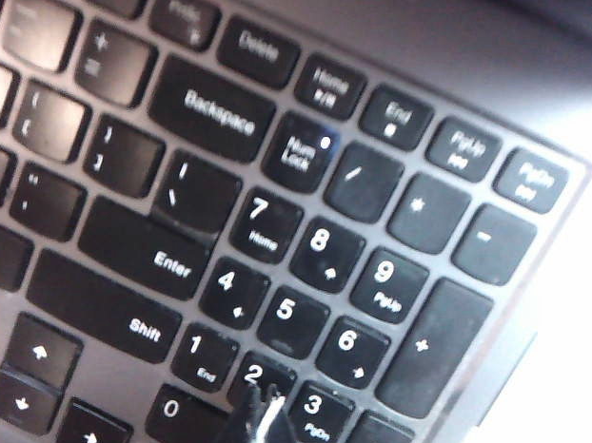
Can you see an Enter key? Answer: Yes, there is a key labelled Enter.
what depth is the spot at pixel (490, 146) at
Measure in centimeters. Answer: Around 8.8cm
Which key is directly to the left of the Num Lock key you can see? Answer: the Backspace key
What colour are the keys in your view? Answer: The keys are black.
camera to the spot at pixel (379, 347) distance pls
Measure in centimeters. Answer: Around 9.9cm
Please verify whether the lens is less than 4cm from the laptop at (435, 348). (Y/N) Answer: N
